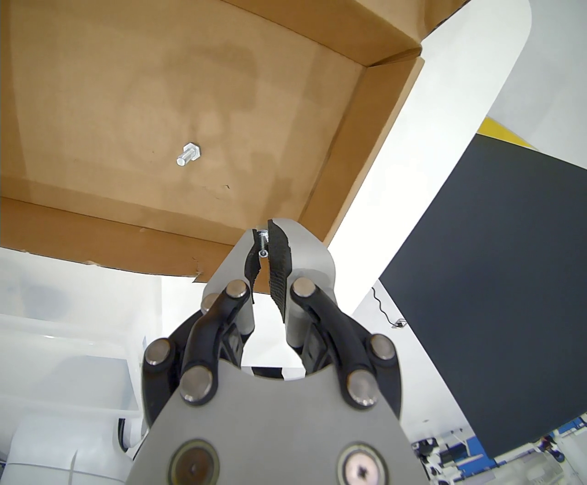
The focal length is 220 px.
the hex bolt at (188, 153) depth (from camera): 174 millimetres
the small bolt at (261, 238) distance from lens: 128 millimetres
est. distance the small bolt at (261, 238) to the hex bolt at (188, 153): 102 millimetres
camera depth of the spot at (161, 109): 176 millimetres
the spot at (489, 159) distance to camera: 713 millimetres
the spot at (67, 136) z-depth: 178 millimetres
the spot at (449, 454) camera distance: 3951 millimetres
